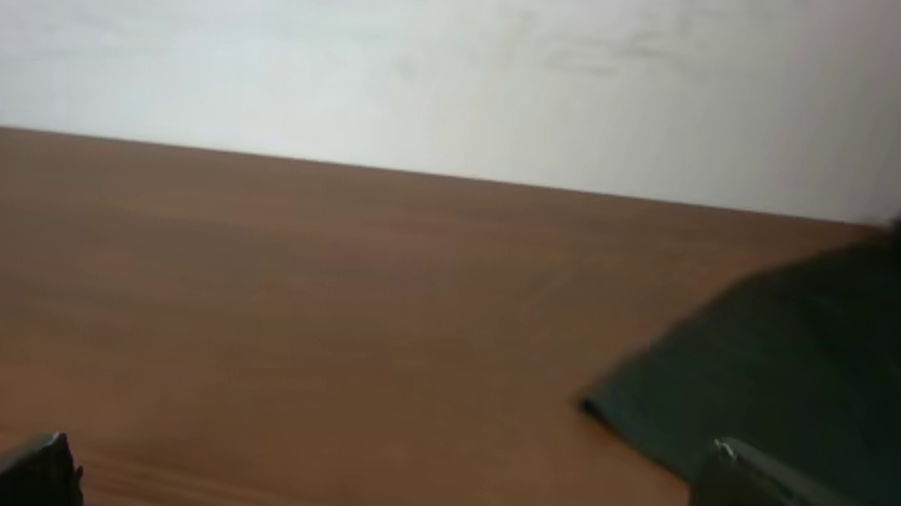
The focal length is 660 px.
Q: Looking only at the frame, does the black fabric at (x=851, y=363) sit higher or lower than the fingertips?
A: higher
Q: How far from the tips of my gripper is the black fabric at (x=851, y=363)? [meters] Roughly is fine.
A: around 0.42 m
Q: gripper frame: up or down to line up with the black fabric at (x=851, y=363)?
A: down
